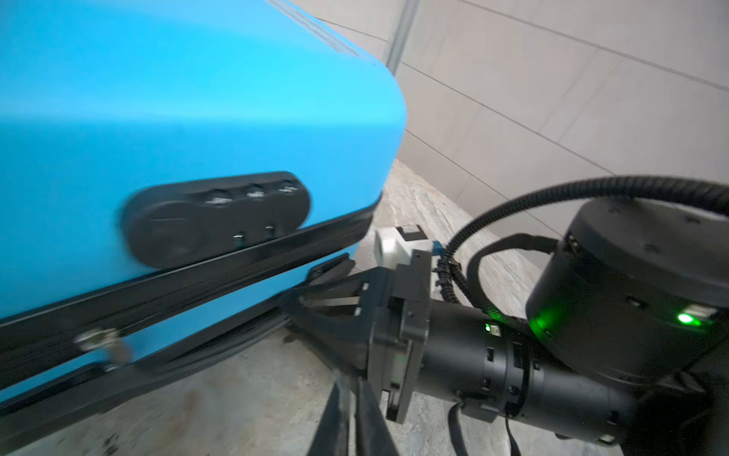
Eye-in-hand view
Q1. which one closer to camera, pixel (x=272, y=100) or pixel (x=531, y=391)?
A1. Pixel (x=272, y=100).

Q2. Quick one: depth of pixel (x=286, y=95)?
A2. 0.113 metres.

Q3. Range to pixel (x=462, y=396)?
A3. 0.144 metres.

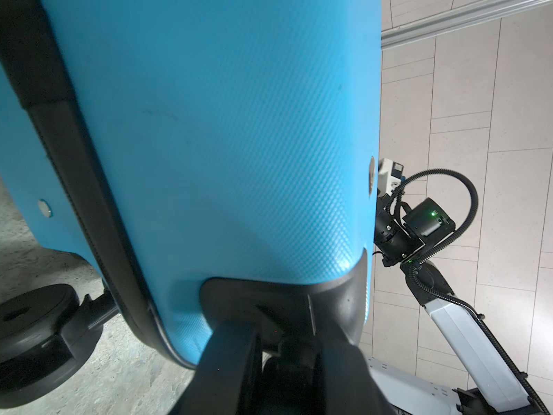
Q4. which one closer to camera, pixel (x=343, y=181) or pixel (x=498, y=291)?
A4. Pixel (x=343, y=181).

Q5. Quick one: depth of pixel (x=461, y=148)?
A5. 0.674 metres.

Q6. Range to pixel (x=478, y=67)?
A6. 0.646 metres.

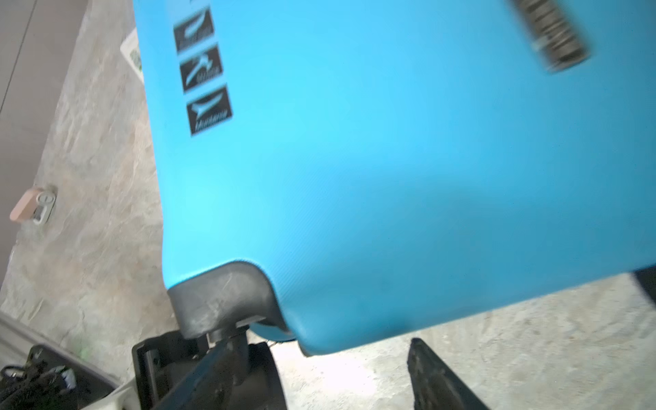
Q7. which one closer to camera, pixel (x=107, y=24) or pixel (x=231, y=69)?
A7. Pixel (x=231, y=69).

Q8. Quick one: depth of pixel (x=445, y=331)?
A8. 0.292 metres.

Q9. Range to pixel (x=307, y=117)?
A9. 0.111 metres.

